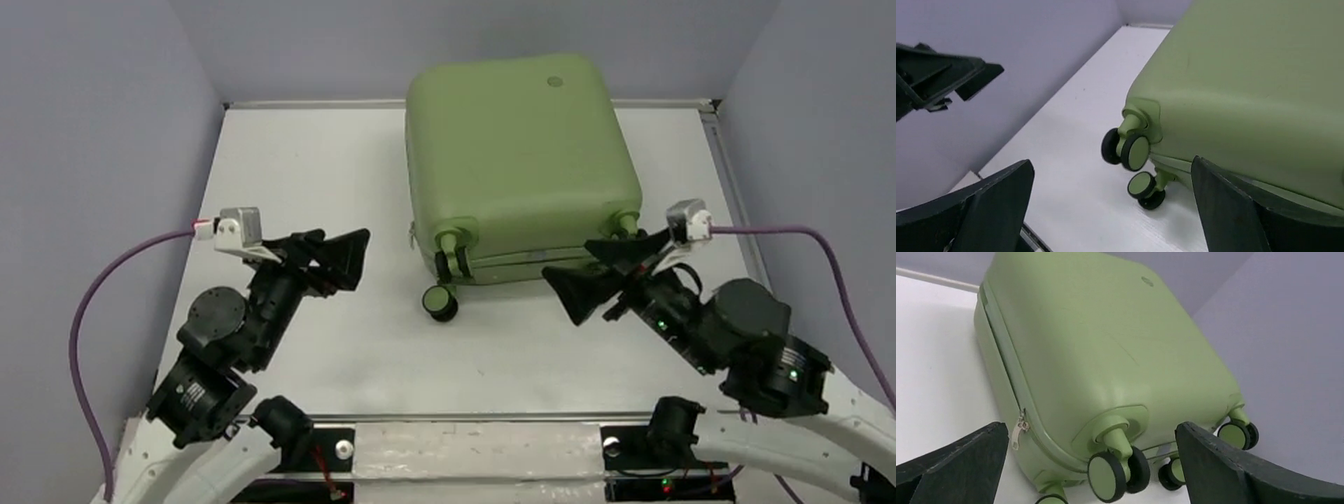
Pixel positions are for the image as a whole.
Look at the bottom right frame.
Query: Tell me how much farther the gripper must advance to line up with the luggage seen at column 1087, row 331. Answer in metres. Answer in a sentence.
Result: Counting only the direction the gripper points, the luggage seen at column 1087, row 331 is ahead of the jaw tips by 0.216 metres.
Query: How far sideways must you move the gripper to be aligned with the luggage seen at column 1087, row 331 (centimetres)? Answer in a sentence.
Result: Centering the tool tip on the luggage seen at column 1087, row 331 calls for a sideways translation of 1.4 centimetres to the left.
